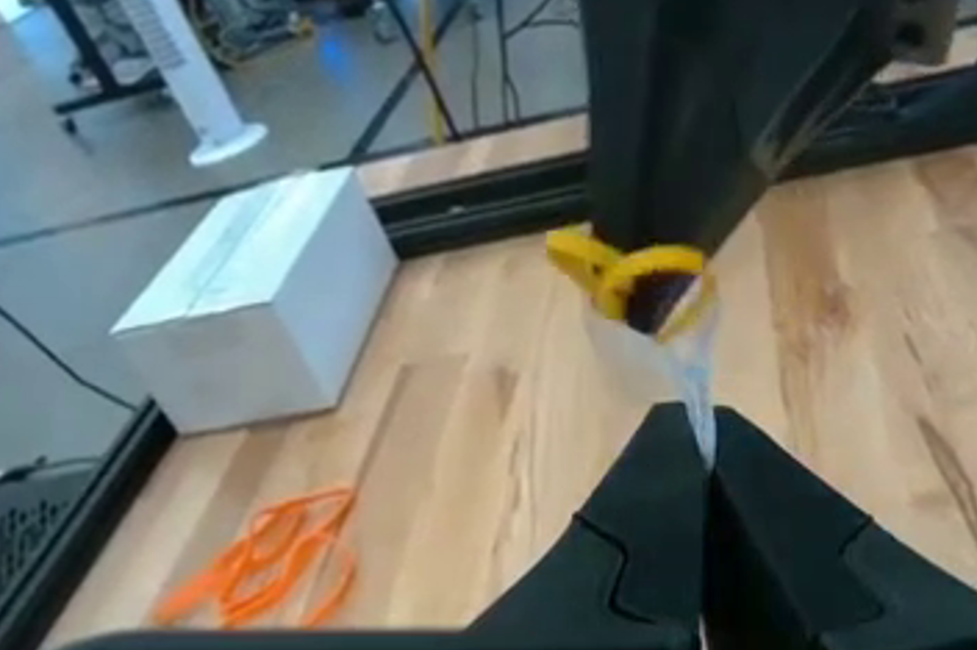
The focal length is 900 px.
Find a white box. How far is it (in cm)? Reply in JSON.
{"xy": [240, 331], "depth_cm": 48.1}
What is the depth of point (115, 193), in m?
3.18
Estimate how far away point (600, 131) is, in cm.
15.1
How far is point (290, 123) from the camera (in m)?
3.30
